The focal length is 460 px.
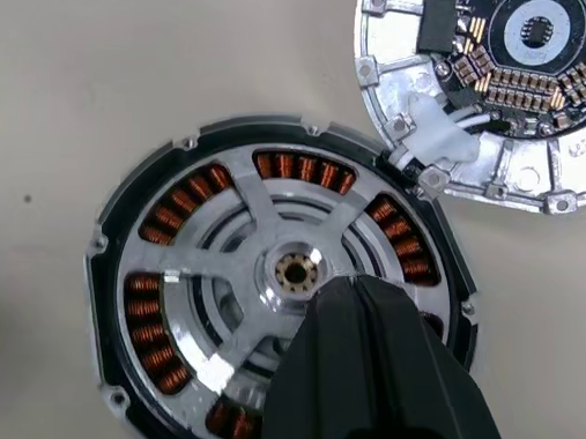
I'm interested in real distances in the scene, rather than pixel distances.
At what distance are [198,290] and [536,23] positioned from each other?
4.27 inches

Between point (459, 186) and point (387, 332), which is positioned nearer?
point (387, 332)

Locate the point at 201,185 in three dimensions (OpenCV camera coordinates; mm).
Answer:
(-23, -9, 118)

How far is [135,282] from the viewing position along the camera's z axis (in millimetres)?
104

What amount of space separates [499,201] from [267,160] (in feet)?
0.212

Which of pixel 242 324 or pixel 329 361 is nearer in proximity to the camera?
pixel 329 361

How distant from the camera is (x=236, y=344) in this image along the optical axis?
0.332 ft

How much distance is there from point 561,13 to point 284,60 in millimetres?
91

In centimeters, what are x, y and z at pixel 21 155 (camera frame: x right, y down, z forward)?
(-8.1, -1.9, 13.7)

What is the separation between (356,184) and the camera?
125 mm

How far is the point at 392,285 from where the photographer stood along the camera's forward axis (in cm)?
8.8

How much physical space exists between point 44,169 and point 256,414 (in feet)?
0.312

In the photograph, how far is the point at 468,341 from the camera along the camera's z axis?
10.8cm

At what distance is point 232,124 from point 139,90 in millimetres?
52

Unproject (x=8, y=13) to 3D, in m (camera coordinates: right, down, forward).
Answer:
(-0.097, -0.070, 0.159)

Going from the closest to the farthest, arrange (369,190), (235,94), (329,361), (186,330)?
1. (329,361)
2. (186,330)
3. (369,190)
4. (235,94)

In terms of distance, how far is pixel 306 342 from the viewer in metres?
0.073

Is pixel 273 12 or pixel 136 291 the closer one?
pixel 136 291

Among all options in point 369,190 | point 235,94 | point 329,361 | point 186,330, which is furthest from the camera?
point 235,94

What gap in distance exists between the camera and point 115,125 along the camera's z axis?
147 mm

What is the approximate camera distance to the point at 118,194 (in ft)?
0.348

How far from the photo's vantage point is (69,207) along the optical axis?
5.21 inches
